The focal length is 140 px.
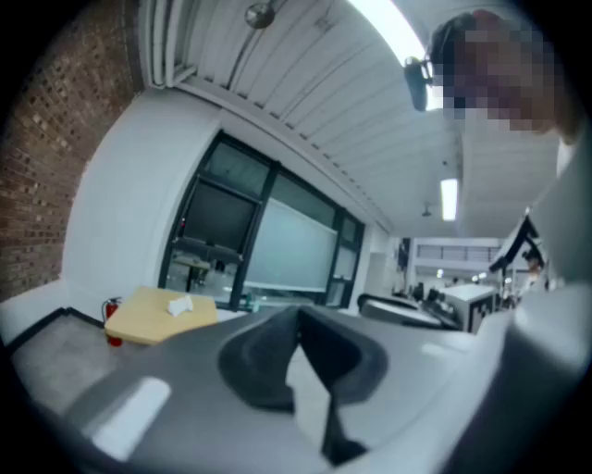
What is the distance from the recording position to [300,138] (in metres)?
1.720

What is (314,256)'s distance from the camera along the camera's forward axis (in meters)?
2.482

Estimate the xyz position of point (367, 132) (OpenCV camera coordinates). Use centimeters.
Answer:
(87.3, -129.6, 138.7)

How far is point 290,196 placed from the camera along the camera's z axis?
7.565 feet

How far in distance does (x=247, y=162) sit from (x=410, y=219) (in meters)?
3.957

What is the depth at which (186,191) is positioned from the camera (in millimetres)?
1260

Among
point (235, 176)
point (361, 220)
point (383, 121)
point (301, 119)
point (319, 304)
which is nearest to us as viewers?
point (383, 121)

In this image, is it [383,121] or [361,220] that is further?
[361,220]

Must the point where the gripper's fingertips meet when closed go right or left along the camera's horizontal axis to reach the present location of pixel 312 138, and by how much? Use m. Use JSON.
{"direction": "right", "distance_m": 0.201}

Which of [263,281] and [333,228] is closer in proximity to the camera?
[263,281]

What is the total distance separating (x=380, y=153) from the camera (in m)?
1.619

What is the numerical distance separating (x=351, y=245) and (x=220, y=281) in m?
2.768

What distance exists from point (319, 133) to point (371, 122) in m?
0.676

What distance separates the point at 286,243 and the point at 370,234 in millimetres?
2237

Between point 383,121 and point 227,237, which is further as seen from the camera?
point 227,237

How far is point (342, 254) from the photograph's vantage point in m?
2.967

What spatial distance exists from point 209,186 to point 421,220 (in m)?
4.529

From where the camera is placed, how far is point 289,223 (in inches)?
85.98

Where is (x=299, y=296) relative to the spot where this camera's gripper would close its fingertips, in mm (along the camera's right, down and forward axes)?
(35, 1246, 2793)

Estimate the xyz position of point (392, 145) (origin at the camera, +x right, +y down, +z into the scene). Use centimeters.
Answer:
(125.0, -120.0, 142.7)

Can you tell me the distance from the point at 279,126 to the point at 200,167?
1.117 m

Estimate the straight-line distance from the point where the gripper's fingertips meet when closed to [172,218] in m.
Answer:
1.650

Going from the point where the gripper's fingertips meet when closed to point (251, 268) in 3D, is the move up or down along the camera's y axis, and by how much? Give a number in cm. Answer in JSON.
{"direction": "down", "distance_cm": 37.0}

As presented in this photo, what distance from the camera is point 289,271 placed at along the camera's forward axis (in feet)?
7.182

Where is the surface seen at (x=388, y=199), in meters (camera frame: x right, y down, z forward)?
(1.936, -0.797, 2.592)

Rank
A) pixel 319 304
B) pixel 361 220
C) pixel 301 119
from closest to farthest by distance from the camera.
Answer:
1. pixel 301 119
2. pixel 319 304
3. pixel 361 220

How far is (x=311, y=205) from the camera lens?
2550 millimetres
